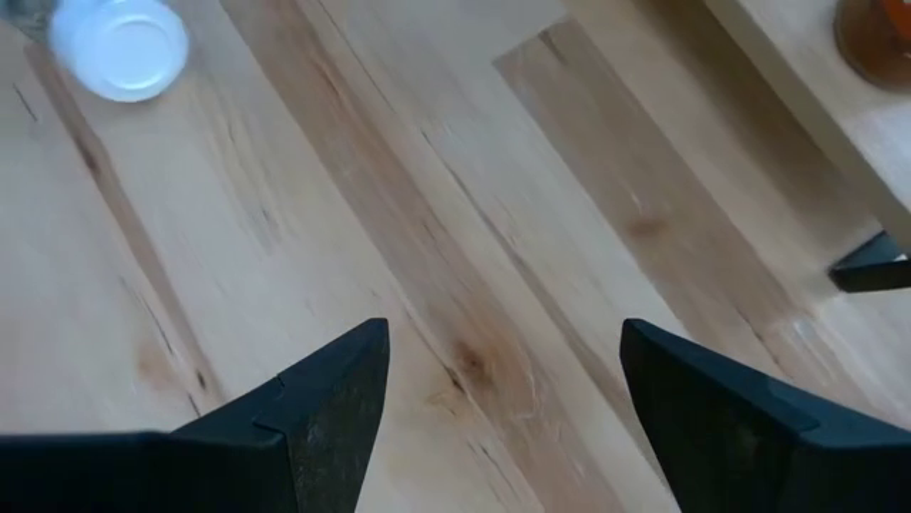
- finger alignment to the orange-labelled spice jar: right by 119 mm, then up by 69 mm
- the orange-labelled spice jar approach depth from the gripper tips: 67 mm
